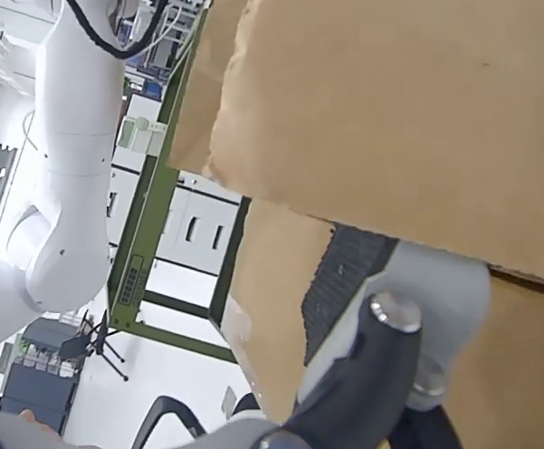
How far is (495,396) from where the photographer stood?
0.507 feet

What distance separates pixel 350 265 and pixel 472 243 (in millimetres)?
22

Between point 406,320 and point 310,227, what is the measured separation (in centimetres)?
19.7

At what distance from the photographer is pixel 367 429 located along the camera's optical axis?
0.073m

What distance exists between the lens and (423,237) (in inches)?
3.64

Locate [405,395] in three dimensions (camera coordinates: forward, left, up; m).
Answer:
(0.079, -0.020, -0.027)

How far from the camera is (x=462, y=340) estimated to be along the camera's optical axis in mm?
92

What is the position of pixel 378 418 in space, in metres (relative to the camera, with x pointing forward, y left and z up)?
(0.074, -0.015, -0.029)

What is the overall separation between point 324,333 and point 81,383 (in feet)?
17.178

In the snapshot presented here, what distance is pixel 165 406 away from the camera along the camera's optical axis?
987 mm

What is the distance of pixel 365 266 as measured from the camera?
0.307ft

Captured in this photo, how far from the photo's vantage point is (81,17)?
0.273 metres

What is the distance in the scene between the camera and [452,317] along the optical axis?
3.55 inches

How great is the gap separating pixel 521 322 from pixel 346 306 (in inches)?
3.40

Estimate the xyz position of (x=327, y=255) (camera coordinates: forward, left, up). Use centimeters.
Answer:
(10.7, -1.1, -0.7)

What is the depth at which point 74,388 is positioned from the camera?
14.781ft
